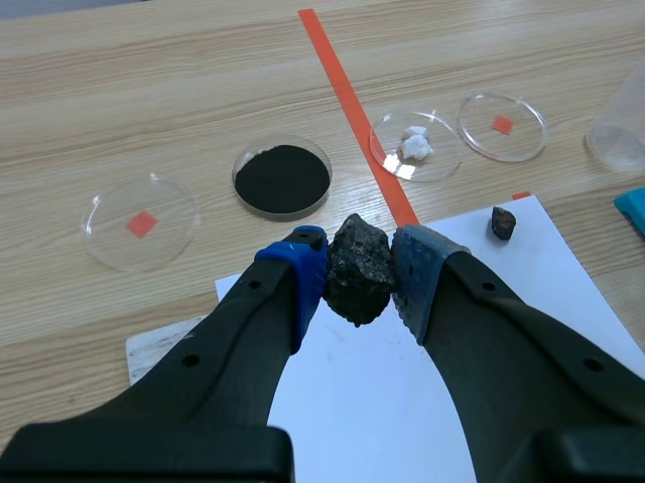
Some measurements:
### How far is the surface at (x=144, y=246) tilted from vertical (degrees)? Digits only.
89

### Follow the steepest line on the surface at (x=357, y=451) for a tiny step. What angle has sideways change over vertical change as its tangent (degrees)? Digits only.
89

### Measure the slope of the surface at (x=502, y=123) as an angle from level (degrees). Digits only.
0

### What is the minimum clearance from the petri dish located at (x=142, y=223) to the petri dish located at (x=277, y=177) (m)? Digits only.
0.03

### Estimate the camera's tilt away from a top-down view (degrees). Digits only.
29

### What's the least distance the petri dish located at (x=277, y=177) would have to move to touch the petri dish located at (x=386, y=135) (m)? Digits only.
0.04

